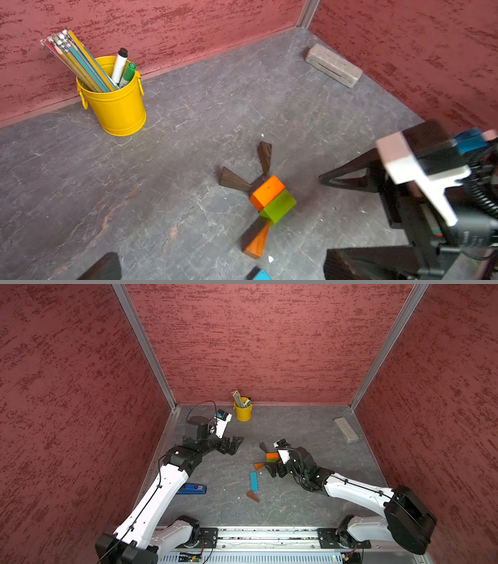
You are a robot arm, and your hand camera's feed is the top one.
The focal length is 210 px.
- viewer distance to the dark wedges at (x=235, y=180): 39 centimeters.
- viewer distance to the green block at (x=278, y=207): 37 centimeters.
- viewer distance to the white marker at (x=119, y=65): 38 centimeters.
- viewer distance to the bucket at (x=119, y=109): 38 centimeters.
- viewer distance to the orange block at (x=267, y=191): 38 centimeters.
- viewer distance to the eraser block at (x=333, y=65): 62 centimeters.
